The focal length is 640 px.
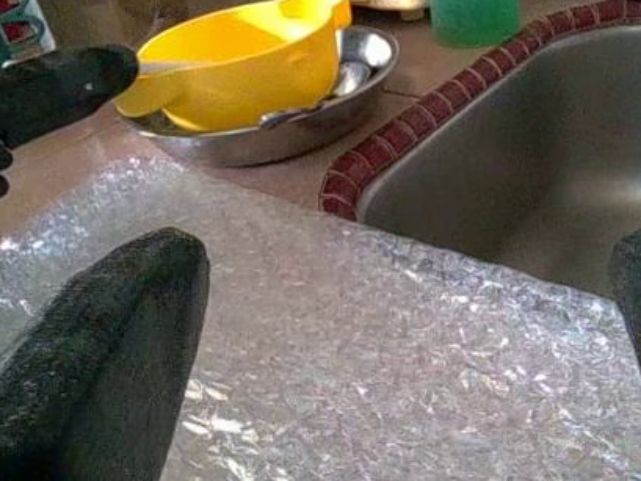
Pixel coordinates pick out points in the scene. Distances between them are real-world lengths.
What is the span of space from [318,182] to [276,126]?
34mm

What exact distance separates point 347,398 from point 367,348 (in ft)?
0.06

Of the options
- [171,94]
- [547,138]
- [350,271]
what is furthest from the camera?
[547,138]

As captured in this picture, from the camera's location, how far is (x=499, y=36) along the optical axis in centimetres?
41.2

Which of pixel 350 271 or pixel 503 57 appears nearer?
pixel 350 271

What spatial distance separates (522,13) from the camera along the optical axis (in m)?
0.45

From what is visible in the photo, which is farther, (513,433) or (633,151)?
(633,151)

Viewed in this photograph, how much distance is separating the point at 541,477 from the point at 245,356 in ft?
0.29

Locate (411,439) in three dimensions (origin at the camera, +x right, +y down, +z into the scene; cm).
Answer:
(2.1, 4.7, 15.0)

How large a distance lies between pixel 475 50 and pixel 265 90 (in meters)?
0.17

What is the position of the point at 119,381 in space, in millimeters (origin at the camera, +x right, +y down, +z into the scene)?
(-22, 15, 71)

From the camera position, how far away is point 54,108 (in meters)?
0.27

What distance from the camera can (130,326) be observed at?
0.07 meters

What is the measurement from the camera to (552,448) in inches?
5.44

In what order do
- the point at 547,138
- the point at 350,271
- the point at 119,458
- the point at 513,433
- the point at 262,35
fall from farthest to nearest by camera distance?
the point at 547,138 > the point at 262,35 > the point at 350,271 > the point at 513,433 > the point at 119,458

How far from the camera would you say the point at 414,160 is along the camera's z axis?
1.144 ft

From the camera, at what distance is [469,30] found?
0.41m

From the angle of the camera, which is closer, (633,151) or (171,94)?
(171,94)

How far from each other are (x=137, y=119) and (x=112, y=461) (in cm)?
28.5

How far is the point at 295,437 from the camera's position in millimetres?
160

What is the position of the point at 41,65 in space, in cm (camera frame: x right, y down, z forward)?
(-11.5, -7.2, 26.8)

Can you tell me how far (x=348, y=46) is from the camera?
1.178 feet

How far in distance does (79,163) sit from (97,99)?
4.76 inches
